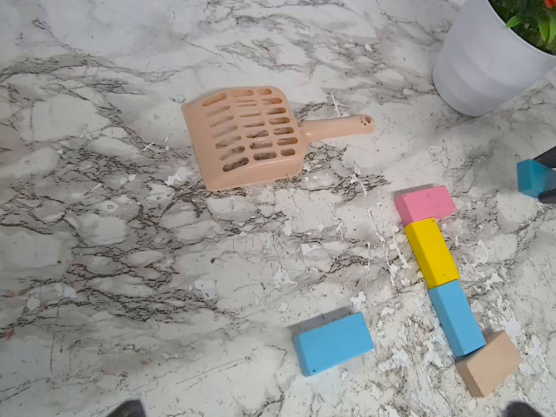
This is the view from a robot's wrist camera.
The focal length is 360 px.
[INFO] est. length of the loose light blue block at <333, 342> (centimetres): 6.0
[INFO] camera depth of the loose light blue block at <333, 342> (centimetres): 27.8
[INFO] nearer of the peach scoop at <247, 138> and the white plant pot at <483, 59>: peach scoop
